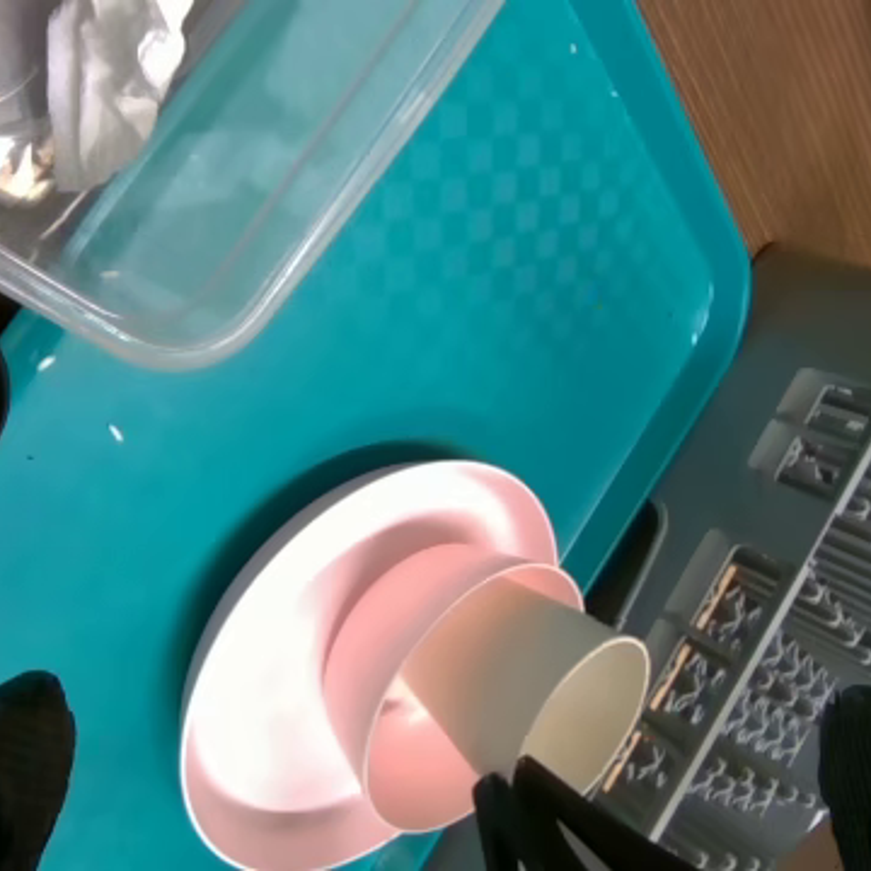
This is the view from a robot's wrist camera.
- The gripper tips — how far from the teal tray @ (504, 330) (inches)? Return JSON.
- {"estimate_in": 9.7}
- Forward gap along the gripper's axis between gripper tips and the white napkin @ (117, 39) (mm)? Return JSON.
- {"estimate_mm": 116}
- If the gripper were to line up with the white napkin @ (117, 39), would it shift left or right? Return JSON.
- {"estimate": "left"}
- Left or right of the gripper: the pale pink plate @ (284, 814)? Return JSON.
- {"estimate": "left"}
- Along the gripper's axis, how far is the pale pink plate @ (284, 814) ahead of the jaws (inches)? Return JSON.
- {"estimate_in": 6.1}
